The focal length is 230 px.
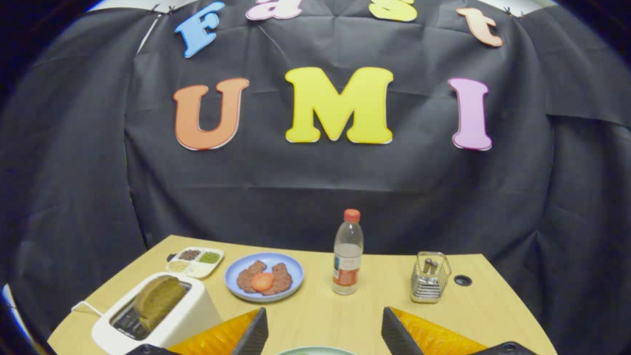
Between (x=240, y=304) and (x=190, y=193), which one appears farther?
(x=190, y=193)

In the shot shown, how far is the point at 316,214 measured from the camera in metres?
0.825

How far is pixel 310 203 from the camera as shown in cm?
82.2

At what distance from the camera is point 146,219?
0.843 m

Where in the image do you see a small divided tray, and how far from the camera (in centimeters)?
(195,262), 58.4 centimeters

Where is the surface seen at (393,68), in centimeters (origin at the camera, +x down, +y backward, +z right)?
(-45.9, -71.3, 26.6)

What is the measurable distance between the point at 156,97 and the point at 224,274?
0.879m

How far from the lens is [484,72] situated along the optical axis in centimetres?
63.0

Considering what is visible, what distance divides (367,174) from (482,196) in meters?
0.471

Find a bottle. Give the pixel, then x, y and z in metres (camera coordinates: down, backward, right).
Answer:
(348, 253), at (0.185, -0.468, 0.069)

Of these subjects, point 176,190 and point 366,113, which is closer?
point 366,113

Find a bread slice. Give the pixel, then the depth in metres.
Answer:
(159, 301), 0.218 metres

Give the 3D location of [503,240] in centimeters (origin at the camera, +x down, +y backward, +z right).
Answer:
(27.4, -71.9, 80.9)

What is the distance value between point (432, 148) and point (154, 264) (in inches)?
40.69

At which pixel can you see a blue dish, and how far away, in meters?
(290,269), 0.578 meters

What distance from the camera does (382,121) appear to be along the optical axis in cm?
75.7

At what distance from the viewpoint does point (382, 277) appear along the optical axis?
56.5cm

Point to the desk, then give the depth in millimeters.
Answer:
(356, 315), 412 millimeters

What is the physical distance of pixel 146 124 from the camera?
779 millimetres

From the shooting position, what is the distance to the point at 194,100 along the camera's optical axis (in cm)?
79.6

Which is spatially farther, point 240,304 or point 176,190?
point 176,190

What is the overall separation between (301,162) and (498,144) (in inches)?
30.01

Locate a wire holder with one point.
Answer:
(429,279)
